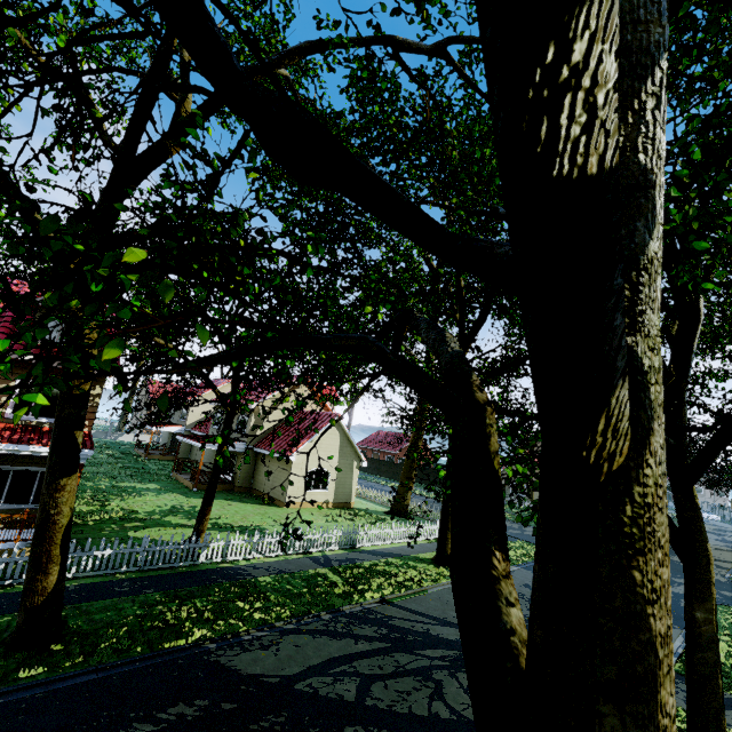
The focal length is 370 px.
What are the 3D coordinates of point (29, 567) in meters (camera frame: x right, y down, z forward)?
(-7.34, 4.40, 7.97)

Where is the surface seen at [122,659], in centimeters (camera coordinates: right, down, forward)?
(-527, 637, 794)

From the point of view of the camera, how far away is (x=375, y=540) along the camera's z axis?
18922 mm

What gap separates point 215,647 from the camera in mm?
8898

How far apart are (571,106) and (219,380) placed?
155 feet

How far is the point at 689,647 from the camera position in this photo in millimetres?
8109

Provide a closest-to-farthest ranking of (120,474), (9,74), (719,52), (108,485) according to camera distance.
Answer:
1. (9,74)
2. (719,52)
3. (108,485)
4. (120,474)

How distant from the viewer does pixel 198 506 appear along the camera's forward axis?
21078mm

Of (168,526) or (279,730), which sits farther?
(168,526)

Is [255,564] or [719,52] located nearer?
[719,52]

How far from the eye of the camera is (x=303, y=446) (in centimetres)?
2459

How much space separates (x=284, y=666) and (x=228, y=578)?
4825 mm

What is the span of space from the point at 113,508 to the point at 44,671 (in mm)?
12508

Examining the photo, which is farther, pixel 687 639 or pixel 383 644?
pixel 383 644

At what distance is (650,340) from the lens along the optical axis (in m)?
1.75

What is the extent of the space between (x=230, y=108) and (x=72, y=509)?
1049cm

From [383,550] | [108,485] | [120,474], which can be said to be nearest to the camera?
[383,550]

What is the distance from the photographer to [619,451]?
1.51 metres

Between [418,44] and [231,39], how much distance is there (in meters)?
5.77

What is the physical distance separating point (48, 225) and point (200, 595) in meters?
12.1

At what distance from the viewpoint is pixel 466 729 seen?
7473 millimetres

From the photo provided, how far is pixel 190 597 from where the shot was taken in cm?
1087

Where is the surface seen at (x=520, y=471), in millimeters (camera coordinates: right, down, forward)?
(2412, 1646, 5695)
